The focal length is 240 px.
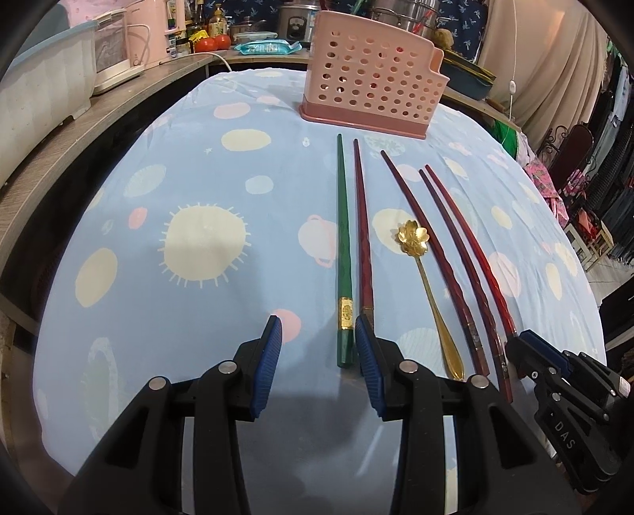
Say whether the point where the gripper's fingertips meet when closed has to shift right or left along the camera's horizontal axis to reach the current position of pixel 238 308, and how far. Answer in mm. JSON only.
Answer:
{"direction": "left", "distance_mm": 45}

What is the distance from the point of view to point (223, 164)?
0.664ft

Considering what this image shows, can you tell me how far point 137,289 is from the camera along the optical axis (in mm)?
126

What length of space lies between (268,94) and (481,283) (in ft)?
1.242

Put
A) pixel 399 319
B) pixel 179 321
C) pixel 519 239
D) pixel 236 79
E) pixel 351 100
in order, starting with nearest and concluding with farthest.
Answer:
pixel 179 321 → pixel 399 319 → pixel 519 239 → pixel 351 100 → pixel 236 79

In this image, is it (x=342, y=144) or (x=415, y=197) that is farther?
(x=342, y=144)

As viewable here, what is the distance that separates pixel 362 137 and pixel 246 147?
0.137 meters

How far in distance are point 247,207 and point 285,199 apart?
3.1 centimetres

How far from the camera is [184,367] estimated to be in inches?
4.21

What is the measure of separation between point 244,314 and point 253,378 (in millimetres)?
60

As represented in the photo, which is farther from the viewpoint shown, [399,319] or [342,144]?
[342,144]

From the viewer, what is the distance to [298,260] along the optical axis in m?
0.157

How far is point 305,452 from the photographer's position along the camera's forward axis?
92mm

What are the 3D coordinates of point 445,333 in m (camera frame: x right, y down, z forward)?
(0.084, 0.050, 0.139)

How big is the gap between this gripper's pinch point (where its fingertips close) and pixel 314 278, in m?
0.030

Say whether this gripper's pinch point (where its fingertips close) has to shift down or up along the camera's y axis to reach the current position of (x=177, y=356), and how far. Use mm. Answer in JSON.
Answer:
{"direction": "down", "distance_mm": 20}

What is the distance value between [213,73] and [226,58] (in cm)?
6.1

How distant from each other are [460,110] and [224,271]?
959mm

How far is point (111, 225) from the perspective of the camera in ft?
0.488

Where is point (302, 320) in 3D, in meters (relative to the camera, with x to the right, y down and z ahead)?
(-0.009, 0.036, 0.134)

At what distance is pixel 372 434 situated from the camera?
0.101 metres

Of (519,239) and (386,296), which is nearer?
(386,296)

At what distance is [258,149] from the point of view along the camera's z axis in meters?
0.222

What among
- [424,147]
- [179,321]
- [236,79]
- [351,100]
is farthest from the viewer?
[236,79]

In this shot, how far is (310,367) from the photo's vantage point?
0.393ft

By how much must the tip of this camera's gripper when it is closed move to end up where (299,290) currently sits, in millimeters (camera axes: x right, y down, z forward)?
(-11, -15, 14)

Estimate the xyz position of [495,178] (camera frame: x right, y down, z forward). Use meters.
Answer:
(0.267, -0.118, 0.282)
